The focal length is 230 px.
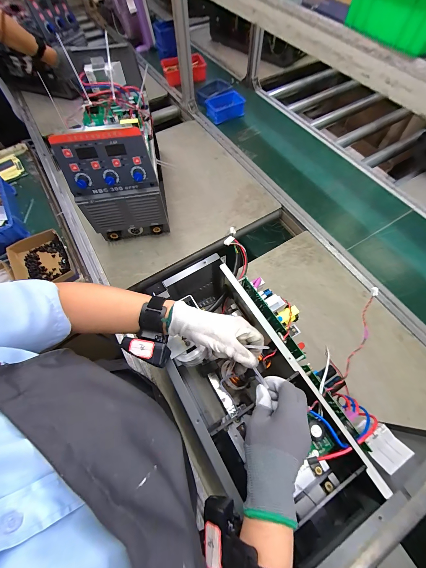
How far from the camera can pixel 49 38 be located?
0.788 metres

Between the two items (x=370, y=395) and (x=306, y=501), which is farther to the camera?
(x=370, y=395)

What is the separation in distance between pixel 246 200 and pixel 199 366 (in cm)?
55.9

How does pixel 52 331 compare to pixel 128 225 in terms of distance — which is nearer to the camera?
pixel 52 331

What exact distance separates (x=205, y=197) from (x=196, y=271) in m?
0.431

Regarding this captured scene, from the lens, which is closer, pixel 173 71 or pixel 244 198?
pixel 244 198

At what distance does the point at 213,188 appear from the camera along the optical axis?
0.783 meters

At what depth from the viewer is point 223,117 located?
942 mm

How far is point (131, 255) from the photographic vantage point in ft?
2.228

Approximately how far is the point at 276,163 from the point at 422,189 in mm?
510

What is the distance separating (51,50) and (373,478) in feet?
4.580

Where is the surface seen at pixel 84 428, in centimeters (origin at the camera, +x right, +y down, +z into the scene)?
(-10.7, 12.1, 19.1)

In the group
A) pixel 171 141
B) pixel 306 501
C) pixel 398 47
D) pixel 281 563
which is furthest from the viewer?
pixel 171 141

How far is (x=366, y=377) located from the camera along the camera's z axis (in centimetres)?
52.2

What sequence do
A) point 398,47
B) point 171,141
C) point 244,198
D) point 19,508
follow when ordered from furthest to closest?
point 171,141
point 244,198
point 398,47
point 19,508

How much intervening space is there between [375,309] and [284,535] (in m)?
0.539

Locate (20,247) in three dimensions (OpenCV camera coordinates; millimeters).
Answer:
(-538, -103, 639)

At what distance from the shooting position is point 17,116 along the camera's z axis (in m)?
0.918

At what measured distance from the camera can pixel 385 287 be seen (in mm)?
629

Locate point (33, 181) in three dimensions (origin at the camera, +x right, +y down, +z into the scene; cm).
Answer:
(-61.4, -35.2, 77.9)

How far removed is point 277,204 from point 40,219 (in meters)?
0.769

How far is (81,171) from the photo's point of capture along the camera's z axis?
0.489 meters

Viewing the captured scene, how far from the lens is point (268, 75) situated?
45.13 inches
